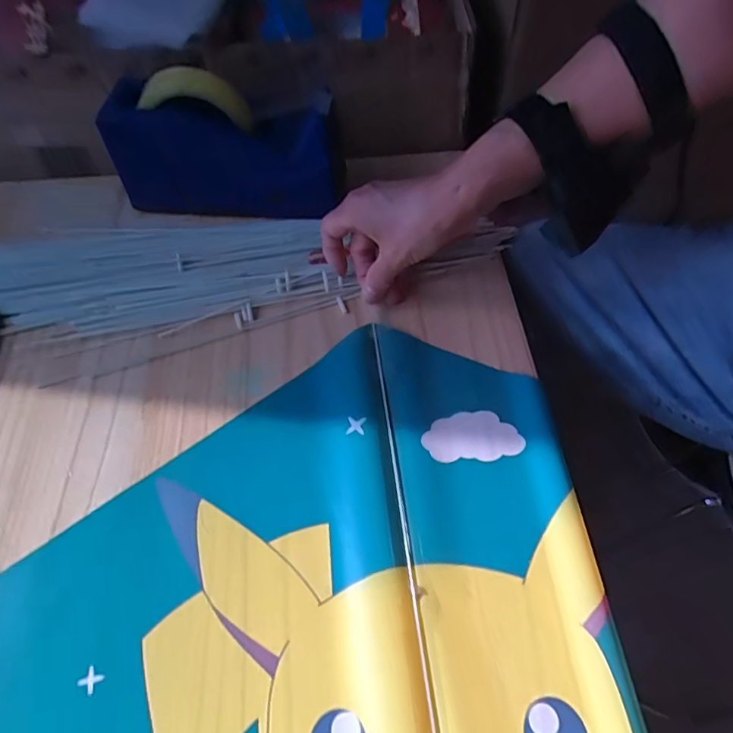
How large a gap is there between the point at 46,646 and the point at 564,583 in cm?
31.3

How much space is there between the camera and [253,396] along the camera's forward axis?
403 millimetres

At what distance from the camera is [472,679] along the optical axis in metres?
0.29

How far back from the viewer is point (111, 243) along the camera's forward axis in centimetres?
48.3

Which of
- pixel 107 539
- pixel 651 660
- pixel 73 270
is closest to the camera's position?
pixel 107 539

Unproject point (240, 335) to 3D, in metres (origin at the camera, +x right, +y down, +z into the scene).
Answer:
(-0.105, -0.026, 0.430)

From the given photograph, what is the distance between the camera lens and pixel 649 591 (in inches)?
30.35

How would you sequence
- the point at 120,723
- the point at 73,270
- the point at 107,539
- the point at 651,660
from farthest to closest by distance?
1. the point at 651,660
2. the point at 73,270
3. the point at 107,539
4. the point at 120,723

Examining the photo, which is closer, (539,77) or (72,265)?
(72,265)

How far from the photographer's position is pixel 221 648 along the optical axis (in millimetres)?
307

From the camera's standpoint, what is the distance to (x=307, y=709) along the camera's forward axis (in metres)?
0.29

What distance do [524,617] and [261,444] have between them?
0.670 ft

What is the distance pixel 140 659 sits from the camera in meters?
0.30

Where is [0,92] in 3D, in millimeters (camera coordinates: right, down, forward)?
(-366, -274, 517)

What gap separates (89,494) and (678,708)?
0.79 m

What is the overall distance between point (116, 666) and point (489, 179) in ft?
1.23

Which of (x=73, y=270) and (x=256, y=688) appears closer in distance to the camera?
(x=256, y=688)

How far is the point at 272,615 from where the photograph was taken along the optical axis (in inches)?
12.41

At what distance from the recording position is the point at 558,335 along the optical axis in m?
0.49

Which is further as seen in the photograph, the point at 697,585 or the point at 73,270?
the point at 697,585

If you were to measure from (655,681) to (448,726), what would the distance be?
0.60 m

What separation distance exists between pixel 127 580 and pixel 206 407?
12.7cm

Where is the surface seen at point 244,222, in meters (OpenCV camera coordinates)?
(-0.118, -0.139, 0.499)
